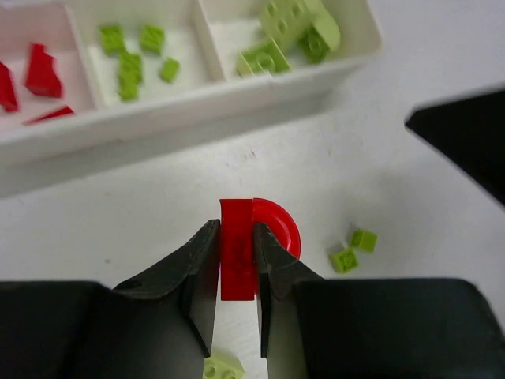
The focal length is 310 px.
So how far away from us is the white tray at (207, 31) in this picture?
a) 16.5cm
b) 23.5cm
b
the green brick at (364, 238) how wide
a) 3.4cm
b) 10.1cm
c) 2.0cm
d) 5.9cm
c
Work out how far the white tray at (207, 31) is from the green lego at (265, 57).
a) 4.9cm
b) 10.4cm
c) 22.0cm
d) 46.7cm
a
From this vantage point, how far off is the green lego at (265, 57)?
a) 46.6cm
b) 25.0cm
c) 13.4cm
b
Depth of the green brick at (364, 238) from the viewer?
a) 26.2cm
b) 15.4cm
a
